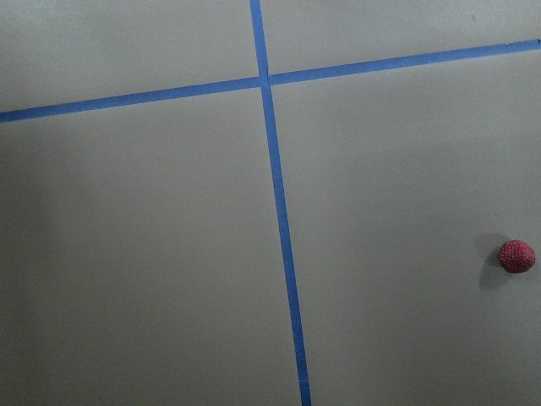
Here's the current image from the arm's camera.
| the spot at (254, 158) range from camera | 384 mm |
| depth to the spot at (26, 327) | 395 mm |
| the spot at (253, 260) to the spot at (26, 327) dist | 239 mm |
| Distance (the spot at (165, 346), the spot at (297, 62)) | 309 mm |
